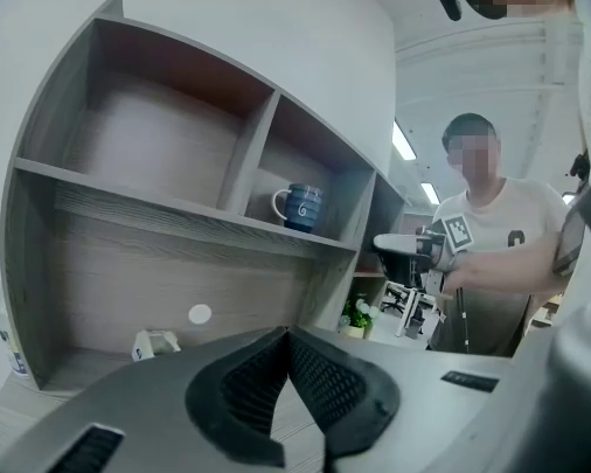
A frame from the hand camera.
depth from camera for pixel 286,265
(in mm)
around 472 mm
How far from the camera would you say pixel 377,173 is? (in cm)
around 44.3 cm
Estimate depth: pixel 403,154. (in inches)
around 87.1 in
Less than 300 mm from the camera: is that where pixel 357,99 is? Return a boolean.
false
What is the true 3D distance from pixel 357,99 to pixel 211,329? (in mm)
around 897 mm
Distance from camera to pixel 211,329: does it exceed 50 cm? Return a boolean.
false
